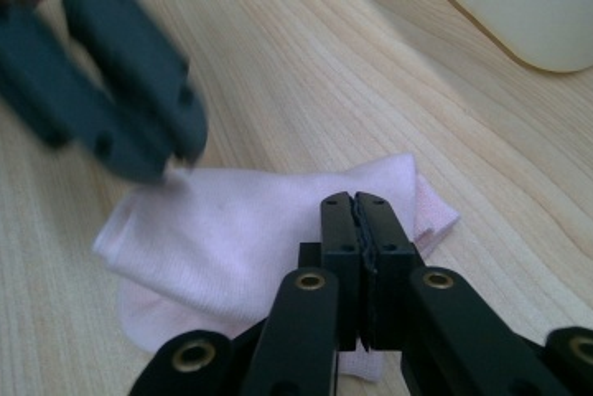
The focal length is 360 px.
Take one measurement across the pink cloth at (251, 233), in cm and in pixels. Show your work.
Actual size ≈ 10.2 cm
Edge pixels: (121, 288), (413, 166)
Apparent size = sqrt((413 - 121)^2 + (288 - 166)^2) = 316 px
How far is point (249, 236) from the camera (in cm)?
9.3
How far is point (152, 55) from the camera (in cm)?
7.1
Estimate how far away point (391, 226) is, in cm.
7.5
